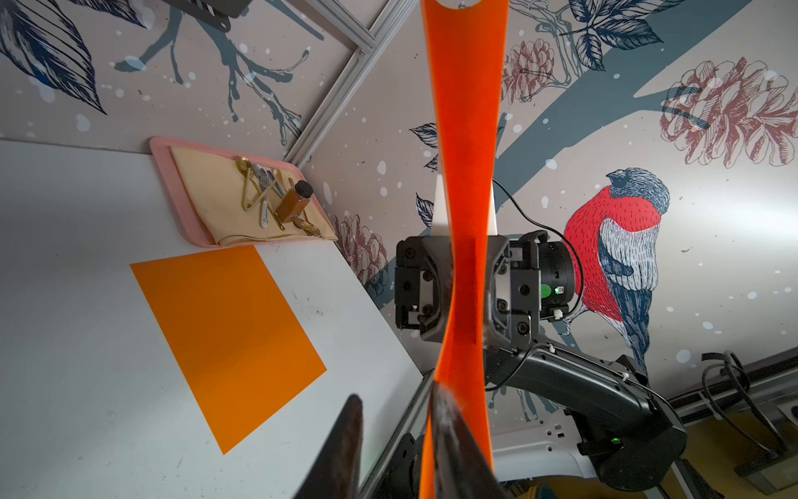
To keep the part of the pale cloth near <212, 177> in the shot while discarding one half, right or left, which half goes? Right
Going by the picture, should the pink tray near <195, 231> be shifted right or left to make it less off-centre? Right
